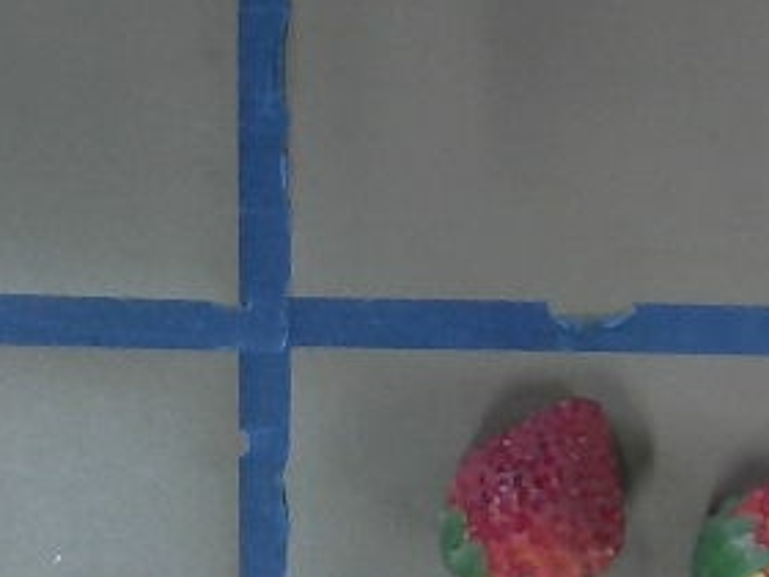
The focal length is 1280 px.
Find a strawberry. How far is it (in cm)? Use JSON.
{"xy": [536, 498], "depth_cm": 22.0}
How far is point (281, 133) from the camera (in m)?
0.236
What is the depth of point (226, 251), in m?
0.240
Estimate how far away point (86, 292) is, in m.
0.242
